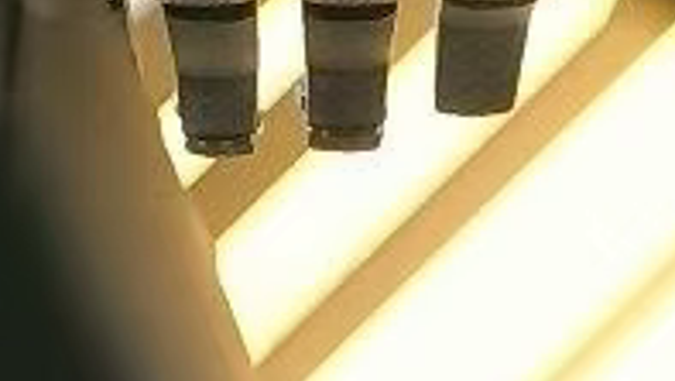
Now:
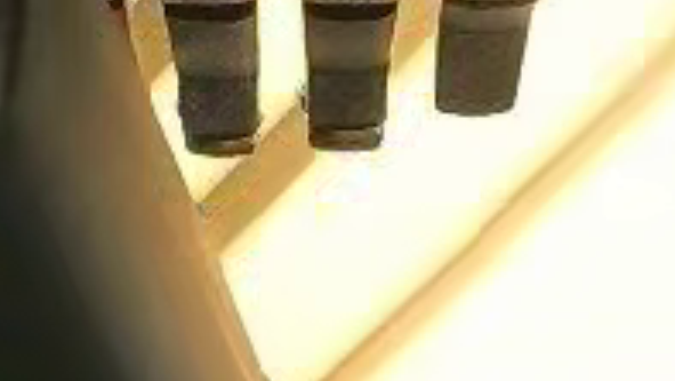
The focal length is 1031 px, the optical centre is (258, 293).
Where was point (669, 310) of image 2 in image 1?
out of view
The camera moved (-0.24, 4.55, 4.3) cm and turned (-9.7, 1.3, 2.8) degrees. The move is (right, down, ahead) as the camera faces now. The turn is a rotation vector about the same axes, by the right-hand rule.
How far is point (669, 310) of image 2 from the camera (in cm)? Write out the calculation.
Match in image 1: out of view, so can't triangulate
Estimated depth ≈ 72.3 cm
